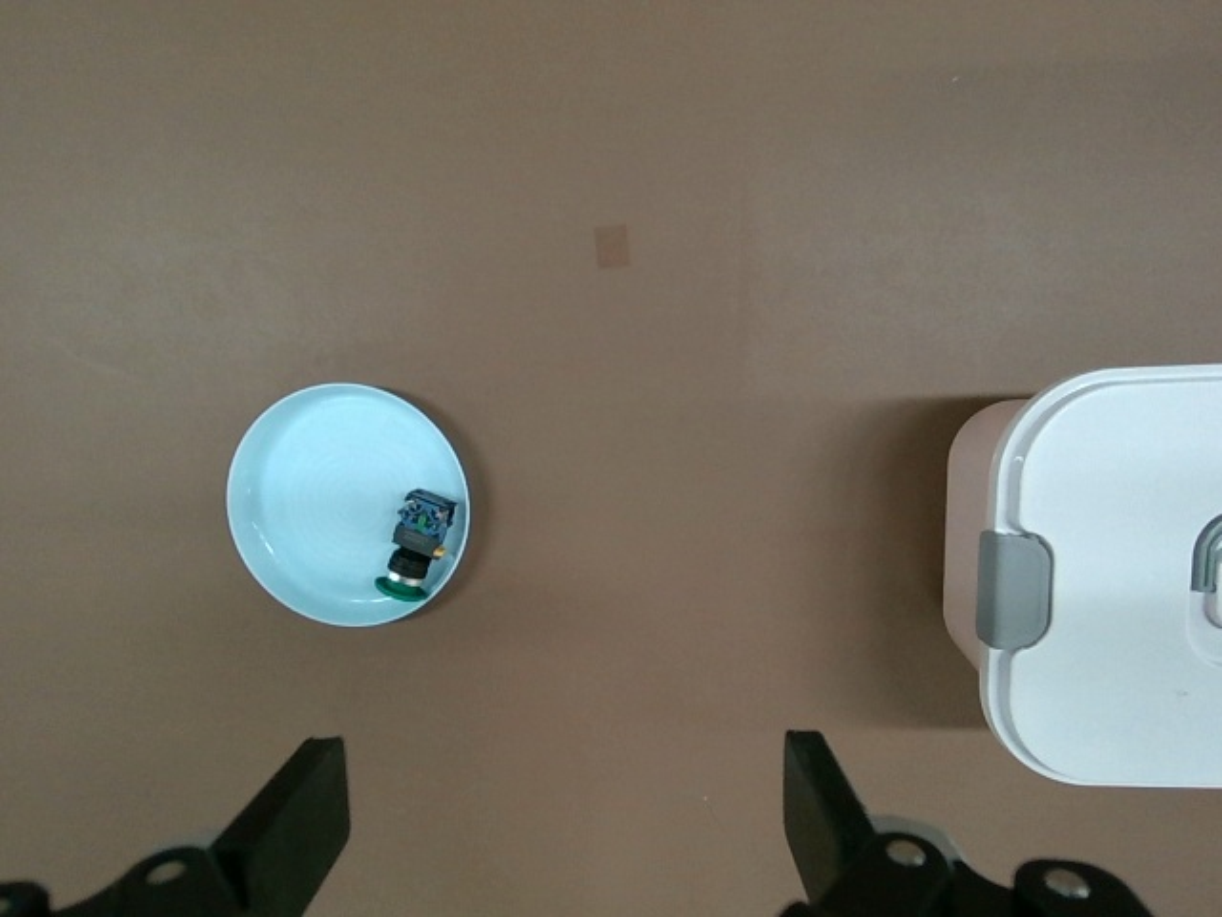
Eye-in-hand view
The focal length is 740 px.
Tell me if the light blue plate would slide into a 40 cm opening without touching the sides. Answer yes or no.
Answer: Yes
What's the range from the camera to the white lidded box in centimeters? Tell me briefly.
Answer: 40.0 cm from the camera.
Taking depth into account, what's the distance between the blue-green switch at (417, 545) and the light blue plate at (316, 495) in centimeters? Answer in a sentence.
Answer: That's roughly 9.6 cm.
